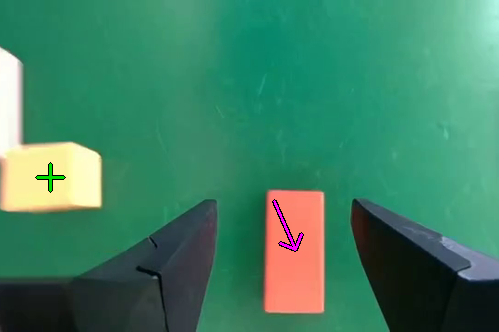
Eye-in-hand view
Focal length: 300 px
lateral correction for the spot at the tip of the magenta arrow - right: 0.005 m
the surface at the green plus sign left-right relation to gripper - left
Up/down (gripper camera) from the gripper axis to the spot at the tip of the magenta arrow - down
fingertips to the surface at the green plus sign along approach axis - 0.029 m
